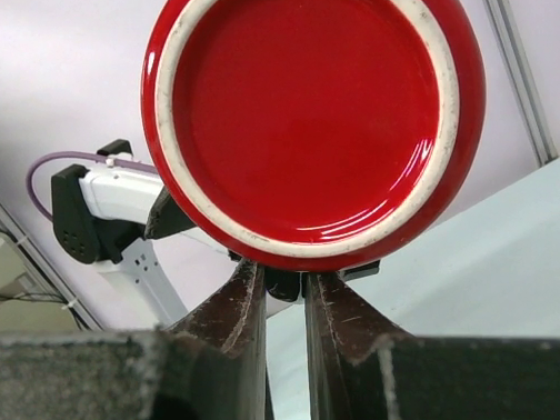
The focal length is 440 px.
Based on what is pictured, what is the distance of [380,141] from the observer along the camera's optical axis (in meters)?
0.102

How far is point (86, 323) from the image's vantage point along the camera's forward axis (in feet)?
2.990

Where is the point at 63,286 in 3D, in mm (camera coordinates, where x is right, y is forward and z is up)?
(-438, 888, -154)

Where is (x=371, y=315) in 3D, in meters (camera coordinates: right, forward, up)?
(0.018, 0.087, -0.021)

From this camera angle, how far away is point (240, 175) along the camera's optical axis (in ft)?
0.359

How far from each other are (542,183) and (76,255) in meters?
0.818

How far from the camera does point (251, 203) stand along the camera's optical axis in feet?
0.364

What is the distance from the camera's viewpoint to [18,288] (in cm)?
87.9

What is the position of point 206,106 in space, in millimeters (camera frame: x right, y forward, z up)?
(-18, 106, 25)

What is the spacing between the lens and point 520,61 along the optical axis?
83.8cm

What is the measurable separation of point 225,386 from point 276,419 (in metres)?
0.663

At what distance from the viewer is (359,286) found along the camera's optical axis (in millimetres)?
837

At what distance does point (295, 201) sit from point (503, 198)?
33.96 inches

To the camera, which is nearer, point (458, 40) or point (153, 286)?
point (458, 40)

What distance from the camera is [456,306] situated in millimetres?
656

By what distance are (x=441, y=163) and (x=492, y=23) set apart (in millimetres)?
899

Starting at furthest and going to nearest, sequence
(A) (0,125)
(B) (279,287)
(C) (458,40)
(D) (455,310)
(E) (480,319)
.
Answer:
(A) (0,125) → (D) (455,310) → (E) (480,319) → (B) (279,287) → (C) (458,40)

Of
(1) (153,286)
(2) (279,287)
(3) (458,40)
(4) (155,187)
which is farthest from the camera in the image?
(1) (153,286)

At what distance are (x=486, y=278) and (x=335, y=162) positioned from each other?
661 millimetres

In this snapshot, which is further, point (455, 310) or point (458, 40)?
point (455, 310)

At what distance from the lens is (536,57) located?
80.2 cm

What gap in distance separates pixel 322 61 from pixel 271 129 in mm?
20
